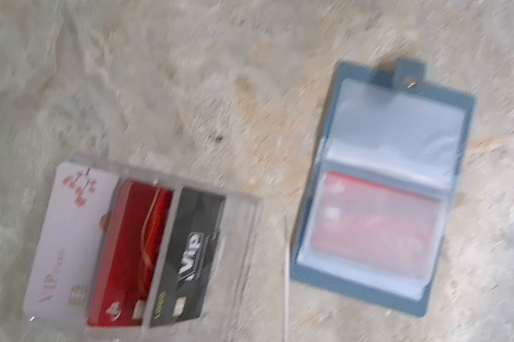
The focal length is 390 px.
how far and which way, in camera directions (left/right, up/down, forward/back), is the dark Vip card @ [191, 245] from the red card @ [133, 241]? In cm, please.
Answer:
3.3 cm to the right / 0.5 cm down / 1.8 cm forward
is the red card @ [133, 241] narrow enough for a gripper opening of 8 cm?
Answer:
yes
